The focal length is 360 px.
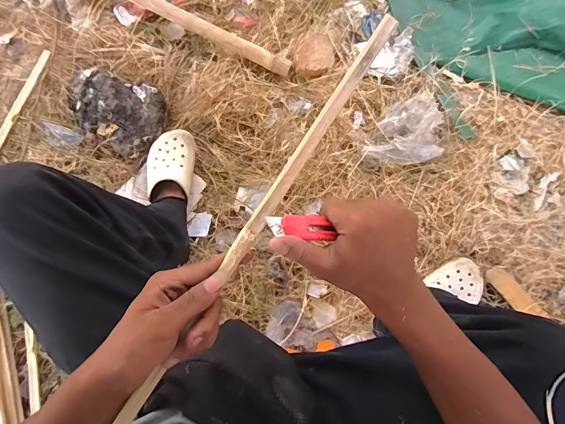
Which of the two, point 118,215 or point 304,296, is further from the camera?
point 304,296

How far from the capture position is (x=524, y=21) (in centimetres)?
89.2

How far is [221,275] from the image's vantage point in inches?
12.49

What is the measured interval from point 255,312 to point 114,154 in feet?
1.628

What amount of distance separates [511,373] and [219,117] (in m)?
0.748

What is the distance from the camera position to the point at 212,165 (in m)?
0.862

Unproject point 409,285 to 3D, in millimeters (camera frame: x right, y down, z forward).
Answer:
(113, 66, 327)

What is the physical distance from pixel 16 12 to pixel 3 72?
0.181 metres

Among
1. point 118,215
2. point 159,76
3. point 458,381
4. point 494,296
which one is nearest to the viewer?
point 458,381

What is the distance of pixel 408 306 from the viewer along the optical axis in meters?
0.320

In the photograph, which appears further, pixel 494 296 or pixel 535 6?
pixel 535 6

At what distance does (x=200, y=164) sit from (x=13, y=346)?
22.39 inches

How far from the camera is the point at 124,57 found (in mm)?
913

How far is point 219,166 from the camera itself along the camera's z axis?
860mm

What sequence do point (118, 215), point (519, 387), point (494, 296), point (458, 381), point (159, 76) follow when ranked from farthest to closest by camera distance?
point (159, 76) → point (494, 296) → point (118, 215) → point (519, 387) → point (458, 381)

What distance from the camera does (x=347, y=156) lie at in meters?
0.850

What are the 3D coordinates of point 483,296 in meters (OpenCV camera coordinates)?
(0.433, 0.183, 0.791)

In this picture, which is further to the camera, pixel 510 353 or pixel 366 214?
pixel 510 353

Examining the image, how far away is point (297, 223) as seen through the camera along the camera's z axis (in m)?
0.310

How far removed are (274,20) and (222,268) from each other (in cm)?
83.2

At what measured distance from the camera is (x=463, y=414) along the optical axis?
32.5 cm

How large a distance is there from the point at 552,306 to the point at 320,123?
778 millimetres

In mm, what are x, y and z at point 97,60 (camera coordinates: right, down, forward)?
(-474, -388, 915)
